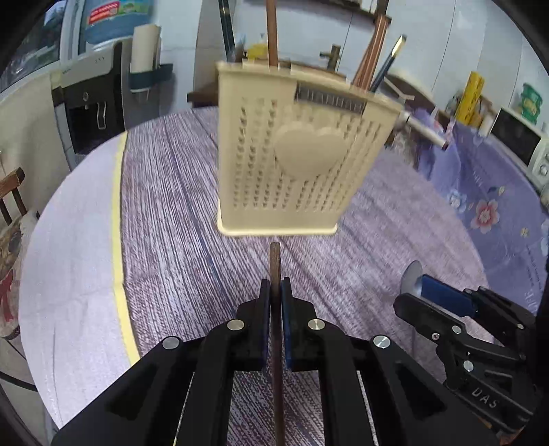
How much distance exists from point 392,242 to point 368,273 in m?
0.07

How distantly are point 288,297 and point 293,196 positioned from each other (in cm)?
10.4

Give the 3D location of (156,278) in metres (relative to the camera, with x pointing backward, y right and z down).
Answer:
(-0.160, -0.103, 0.042)

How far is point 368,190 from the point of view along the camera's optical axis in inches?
12.41

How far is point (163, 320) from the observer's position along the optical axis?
13.8 cm

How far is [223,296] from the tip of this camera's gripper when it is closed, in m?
0.06

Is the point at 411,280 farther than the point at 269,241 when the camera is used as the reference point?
No

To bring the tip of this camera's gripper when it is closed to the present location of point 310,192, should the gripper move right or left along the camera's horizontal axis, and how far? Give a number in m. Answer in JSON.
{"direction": "right", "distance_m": 0.031}

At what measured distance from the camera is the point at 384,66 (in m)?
0.14

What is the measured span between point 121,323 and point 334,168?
8.60 inches

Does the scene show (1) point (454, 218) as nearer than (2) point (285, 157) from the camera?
No

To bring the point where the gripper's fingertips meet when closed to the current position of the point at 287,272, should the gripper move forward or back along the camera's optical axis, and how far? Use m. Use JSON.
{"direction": "forward", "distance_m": 0.060}

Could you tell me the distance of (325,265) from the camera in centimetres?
20.4

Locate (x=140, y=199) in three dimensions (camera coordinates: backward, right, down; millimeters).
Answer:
(-217, -164, -38)

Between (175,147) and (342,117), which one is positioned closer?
(342,117)

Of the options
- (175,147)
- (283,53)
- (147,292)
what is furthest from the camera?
(283,53)

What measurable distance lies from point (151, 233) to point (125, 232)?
0.103ft

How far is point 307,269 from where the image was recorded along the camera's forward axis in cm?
19.7

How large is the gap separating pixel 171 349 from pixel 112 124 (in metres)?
0.77

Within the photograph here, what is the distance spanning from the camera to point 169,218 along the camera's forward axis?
0.21m

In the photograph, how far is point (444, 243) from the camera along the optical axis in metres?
0.27

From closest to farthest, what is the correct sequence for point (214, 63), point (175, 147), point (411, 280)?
point (411, 280) → point (175, 147) → point (214, 63)

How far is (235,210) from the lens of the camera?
185 millimetres

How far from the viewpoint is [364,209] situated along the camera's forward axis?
0.28 m

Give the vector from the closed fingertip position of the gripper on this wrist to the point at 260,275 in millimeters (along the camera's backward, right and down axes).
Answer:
(-54, -13, 5)

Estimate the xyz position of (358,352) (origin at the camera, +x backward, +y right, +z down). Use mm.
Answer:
(-66, 31, 46)
